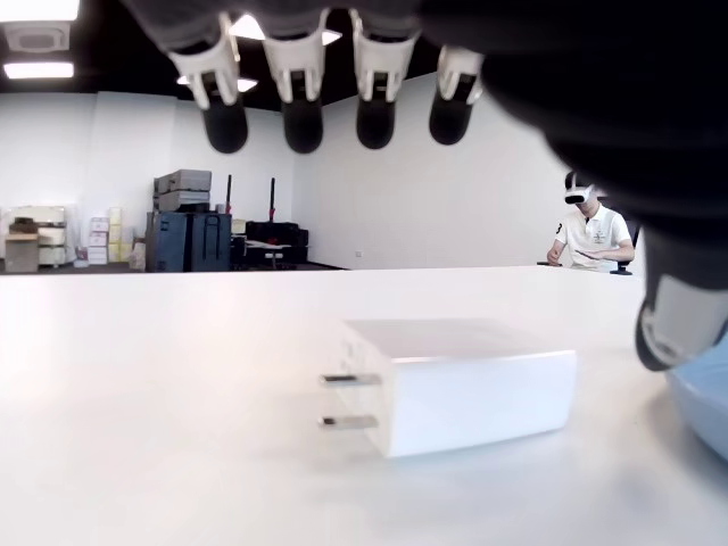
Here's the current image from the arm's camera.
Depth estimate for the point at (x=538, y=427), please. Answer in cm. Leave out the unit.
13.5
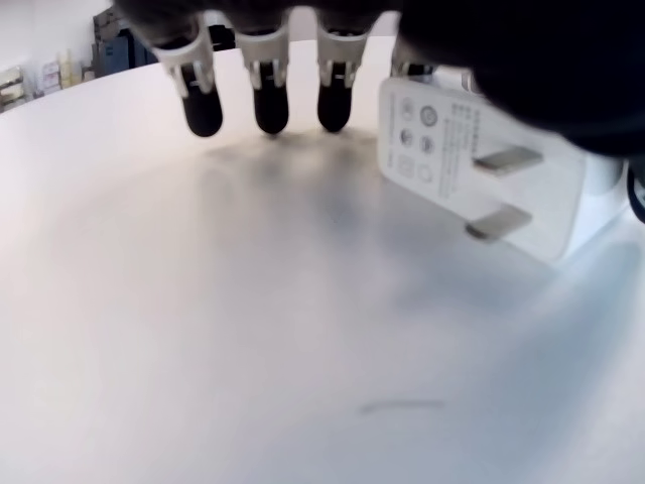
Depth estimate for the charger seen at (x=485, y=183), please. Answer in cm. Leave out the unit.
9.5
